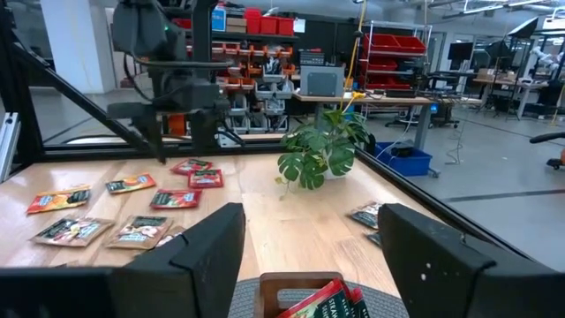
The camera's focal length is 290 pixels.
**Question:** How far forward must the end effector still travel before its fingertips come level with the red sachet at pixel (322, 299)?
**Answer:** Still 73 millimeters.

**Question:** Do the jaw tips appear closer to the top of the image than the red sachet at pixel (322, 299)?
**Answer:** Yep.

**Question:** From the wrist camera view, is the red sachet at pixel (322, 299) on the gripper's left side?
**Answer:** nope

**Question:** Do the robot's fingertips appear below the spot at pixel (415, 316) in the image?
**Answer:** Nope.

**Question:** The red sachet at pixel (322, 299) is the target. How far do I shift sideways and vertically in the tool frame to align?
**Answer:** Move 19 millimeters right and 123 millimeters down.

